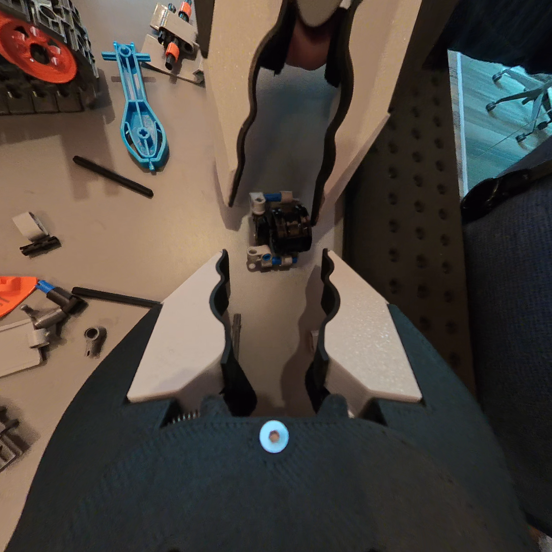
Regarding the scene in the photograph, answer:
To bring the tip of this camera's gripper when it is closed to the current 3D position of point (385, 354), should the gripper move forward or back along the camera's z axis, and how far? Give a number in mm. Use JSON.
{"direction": "back", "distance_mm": 81}

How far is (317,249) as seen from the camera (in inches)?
6.72

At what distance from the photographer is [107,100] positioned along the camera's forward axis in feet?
0.51

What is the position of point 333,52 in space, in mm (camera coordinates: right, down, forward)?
(30, -115, 120)

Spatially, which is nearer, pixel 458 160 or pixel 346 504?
pixel 346 504

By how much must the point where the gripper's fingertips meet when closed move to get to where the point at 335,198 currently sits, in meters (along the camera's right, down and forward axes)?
(0.034, -0.029, -0.018)

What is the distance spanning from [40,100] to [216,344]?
0.630 feet

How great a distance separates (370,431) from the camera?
0.164 ft

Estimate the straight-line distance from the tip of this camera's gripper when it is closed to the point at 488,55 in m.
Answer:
0.29

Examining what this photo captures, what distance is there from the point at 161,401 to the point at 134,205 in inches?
5.14

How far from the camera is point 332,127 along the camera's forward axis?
0.379ft

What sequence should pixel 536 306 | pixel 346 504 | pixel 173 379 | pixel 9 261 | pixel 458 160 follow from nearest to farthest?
1. pixel 346 504
2. pixel 173 379
3. pixel 9 261
4. pixel 536 306
5. pixel 458 160

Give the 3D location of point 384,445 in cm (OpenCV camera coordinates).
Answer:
(2.2, 3.5, 4.8)

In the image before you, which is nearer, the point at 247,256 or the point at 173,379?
the point at 173,379

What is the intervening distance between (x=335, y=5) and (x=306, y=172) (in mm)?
88

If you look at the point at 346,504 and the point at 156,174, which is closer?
the point at 346,504

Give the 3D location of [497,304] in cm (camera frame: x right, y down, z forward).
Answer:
(15.6, 2.0, 16.3)

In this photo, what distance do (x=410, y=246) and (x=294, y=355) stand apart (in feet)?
0.37

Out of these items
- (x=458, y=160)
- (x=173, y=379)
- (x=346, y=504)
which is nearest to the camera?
(x=346, y=504)

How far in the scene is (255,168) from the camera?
171mm

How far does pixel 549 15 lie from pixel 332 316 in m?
0.31

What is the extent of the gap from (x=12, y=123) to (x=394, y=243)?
25.1cm

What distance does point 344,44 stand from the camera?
0.09 metres

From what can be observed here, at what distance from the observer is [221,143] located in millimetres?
115

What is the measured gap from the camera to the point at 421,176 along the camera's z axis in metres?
0.18

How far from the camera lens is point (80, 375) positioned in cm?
12.3

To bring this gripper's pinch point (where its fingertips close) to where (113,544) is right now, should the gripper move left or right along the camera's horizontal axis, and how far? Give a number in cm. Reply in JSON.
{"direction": "left", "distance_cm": 2.6}
